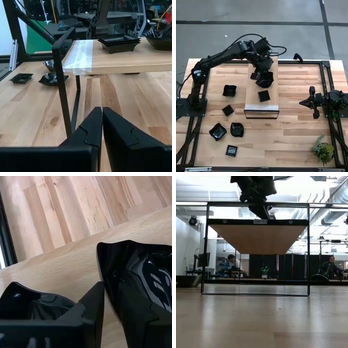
Range to the spot at (145, 241)? In centimetres, please. Answer: Approximately 18 centimetres.
From where the camera stands, is the spot at (159, 187) or the spot at (165, 212) closer? Answer: Looks like the spot at (165, 212).
Which of the spot at (26, 270) or the spot at (7, 247) is the shorter distance from the camera? Answer: That would be the spot at (26, 270).
Depth reading at the spot at (94, 207)? In centimetres, please. Answer: Approximately 36 centimetres.
Give me the depth of the spot at (35, 234). In centimetres, please. Answer: About 38 centimetres.
